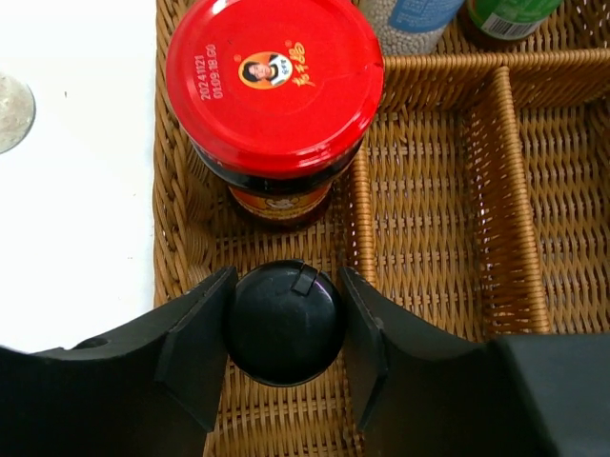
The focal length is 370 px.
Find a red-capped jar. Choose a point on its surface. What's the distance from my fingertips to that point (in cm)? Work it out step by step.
Where the fingertips would meet: pixel (286, 275), depth: about 14.9 cm
Red-capped jar: pixel (276, 81), depth: about 11.0 cm
Forward = object depth - fingertip depth = 11.0 - 14.9 = -3.9 cm
Right of the fingertips: about -0.2 cm
Down from the fingertips: about -6.2 cm
Straight-line distance = sqrt(forward^2 + right^2 + down^2) = sqrt((-3.9)^2 + (-0.2)^2 + (-6.2)^2) = 7.3 cm
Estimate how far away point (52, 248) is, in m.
0.244
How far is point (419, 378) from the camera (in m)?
0.049
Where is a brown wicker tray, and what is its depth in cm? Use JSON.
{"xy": [479, 230], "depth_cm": 23.2}
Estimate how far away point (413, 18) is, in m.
0.206
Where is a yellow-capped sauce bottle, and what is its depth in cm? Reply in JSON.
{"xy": [497, 24], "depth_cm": 23.5}
